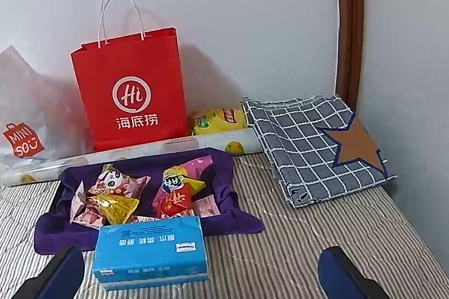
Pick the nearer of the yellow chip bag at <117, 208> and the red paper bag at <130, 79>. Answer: the yellow chip bag
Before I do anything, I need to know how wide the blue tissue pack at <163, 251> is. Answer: 92mm
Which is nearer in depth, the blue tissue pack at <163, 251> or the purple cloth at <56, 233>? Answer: the blue tissue pack
